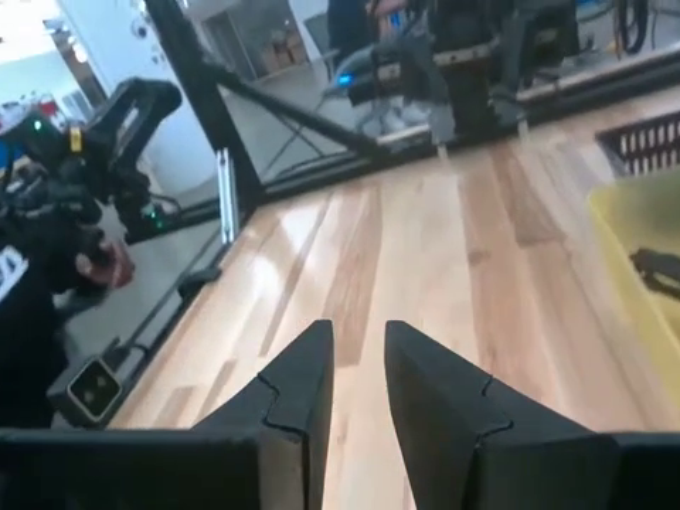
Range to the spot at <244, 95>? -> About 665 millimetres from the camera.
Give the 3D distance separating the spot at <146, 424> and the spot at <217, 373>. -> About 71 millimetres, straight-line.
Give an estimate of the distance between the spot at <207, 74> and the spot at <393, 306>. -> Roughly 464 millimetres in a straight line.
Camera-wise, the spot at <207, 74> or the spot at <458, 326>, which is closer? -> The spot at <458, 326>.
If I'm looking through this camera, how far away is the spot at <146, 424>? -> About 377 millimetres.
